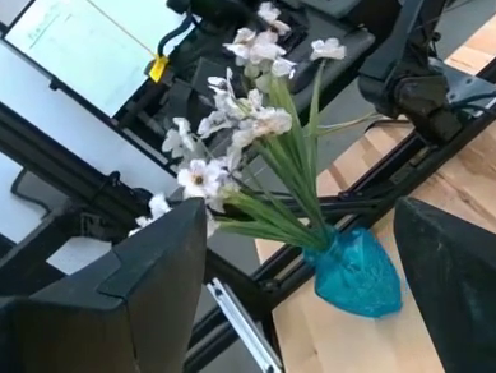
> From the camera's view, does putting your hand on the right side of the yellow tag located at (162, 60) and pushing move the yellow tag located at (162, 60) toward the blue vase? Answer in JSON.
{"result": "no"}
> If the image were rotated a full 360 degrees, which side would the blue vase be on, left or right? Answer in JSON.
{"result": "right"}
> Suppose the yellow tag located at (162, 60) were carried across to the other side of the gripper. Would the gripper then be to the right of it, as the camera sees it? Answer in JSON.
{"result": "no"}
